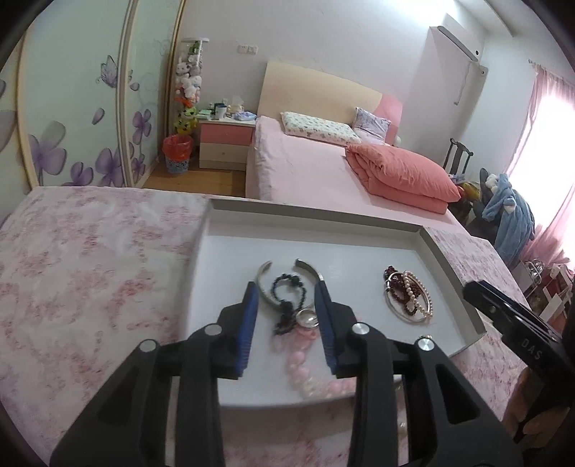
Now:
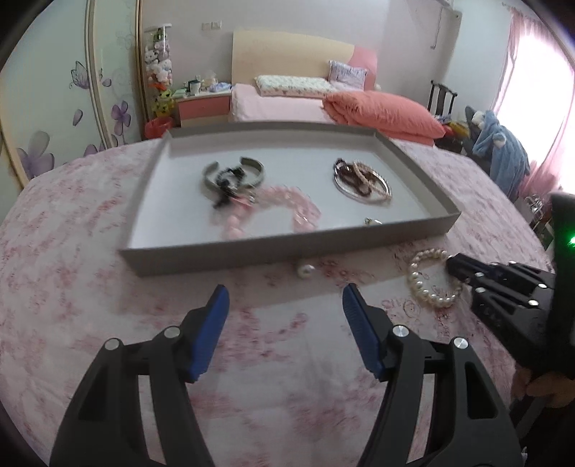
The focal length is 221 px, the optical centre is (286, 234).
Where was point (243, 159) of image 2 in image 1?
[298, 261]
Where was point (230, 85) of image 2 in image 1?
[255, 116]
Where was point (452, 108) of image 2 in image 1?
[466, 167]
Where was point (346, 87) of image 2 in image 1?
[369, 136]
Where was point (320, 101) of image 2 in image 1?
[342, 150]
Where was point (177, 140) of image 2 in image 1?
[218, 212]
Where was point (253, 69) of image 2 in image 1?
[281, 103]
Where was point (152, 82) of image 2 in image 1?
[179, 96]
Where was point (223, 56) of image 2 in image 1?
[253, 84]
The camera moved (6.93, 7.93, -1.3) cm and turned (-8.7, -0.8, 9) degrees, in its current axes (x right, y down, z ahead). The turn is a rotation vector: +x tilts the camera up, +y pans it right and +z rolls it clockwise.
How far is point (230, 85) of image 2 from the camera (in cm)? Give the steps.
Match in image 1: (255, 116)
Lens distortion: too large to triangulate
Depth ≈ 159.8 cm
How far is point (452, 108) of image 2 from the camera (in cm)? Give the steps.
Match in image 1: (466, 167)
Lens distortion: too large to triangulate
Depth ≈ 181.1 cm
